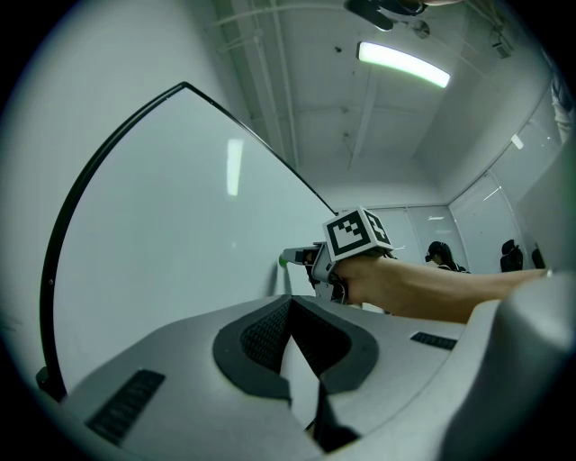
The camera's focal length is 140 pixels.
What's the camera depth reading for the surface at column 318, row 121?
[A] 187.2 cm [B] 283.0 cm

[A] 187.2 cm

What's the range from the camera to the surface at column 194, row 173?
[A] 19.5 cm [B] 34.7 cm [C] 11.0 cm [D] 6.2 cm

[A] 19.5 cm

how far is it the surface at column 194, row 173 to the surface at column 178, row 230
[A] 16.4 cm [B] 10.3 cm

[B] 10.3 cm

Find which of the surface at column 178, row 230 and the surface at column 326, row 212 lies farther from the camera.
[A] the surface at column 326, row 212 [B] the surface at column 178, row 230

[A] the surface at column 326, row 212

please estimate depth for the surface at column 408, row 212
[A] 314.3 cm [B] 486.9 cm [C] 131.0 cm [D] 202.9 cm

[D] 202.9 cm

Tell me: the surface at column 364, row 201 or the surface at column 219, row 133, which is nearer the camera?
[A] the surface at column 219, row 133 [B] the surface at column 364, row 201

[A] the surface at column 219, row 133

